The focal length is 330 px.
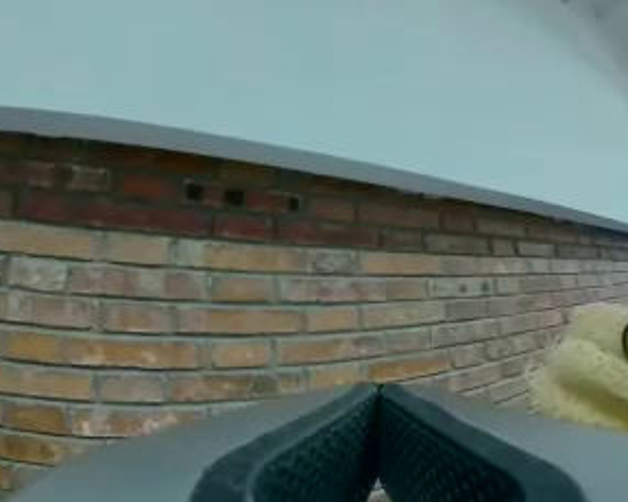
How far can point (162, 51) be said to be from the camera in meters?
0.474

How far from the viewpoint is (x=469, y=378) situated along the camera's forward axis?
29.53 inches

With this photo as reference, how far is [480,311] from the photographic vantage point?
0.798m

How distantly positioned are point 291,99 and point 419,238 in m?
0.440

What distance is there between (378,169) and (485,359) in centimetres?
57.9

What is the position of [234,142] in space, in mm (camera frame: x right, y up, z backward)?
(-133, 174, -522)

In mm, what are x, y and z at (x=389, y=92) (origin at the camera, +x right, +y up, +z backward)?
(150, 331, -625)

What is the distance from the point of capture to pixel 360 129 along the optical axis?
0.586 meters

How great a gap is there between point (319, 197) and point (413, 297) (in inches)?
12.34

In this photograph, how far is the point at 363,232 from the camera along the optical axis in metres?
0.715

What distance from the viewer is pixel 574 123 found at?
3.082 feet

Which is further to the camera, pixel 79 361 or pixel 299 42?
pixel 299 42

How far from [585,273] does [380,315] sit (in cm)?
96.6

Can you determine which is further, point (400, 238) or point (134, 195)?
point (400, 238)

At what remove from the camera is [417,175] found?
63.2cm

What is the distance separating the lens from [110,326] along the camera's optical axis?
1.723 feet

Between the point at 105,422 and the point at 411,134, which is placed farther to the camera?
the point at 411,134

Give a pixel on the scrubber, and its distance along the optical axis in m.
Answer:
(616, 372), 0.118 m
